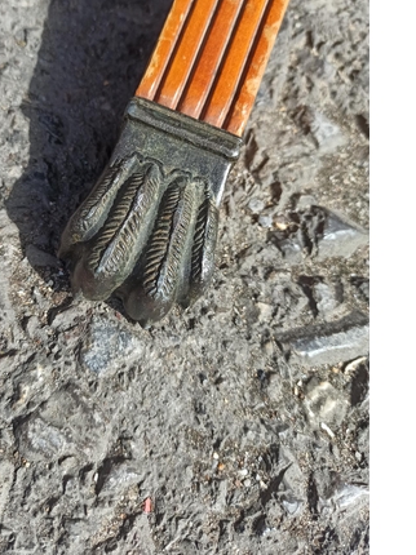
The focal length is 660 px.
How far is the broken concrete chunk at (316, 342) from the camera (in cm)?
23.0
